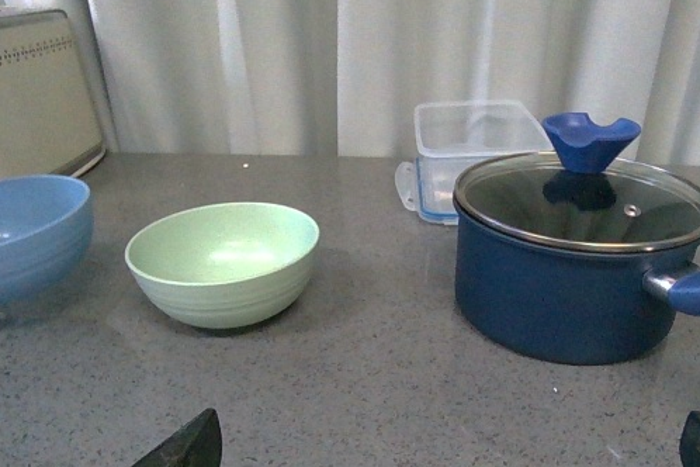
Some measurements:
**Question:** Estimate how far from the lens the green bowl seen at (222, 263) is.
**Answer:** About 45.3 cm.

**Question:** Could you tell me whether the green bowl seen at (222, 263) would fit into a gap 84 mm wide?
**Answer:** No

